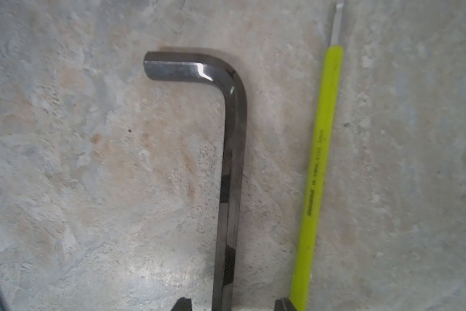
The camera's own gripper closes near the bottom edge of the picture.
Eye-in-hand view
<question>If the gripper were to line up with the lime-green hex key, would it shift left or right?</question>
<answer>Right.</answer>
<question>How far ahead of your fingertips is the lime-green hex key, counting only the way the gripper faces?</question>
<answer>Roughly 0.045 m.</answer>
